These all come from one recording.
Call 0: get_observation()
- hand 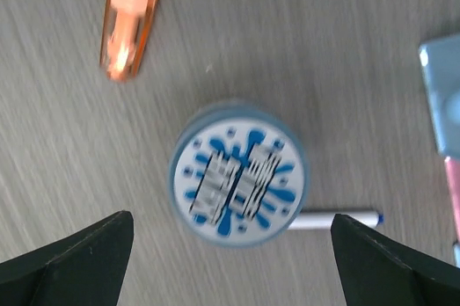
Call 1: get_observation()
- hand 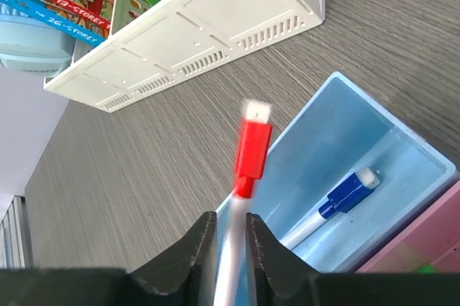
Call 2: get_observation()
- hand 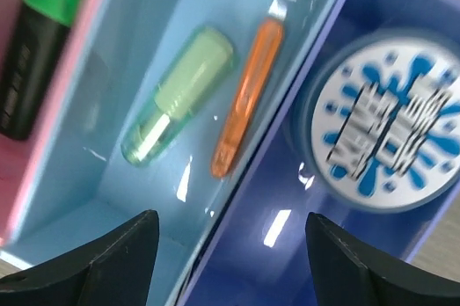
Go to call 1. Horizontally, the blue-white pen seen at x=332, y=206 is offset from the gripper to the right.
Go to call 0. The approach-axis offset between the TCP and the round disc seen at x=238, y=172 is 0.018m.
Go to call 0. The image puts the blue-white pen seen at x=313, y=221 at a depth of 0.232m.
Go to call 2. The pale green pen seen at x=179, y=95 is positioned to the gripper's left.
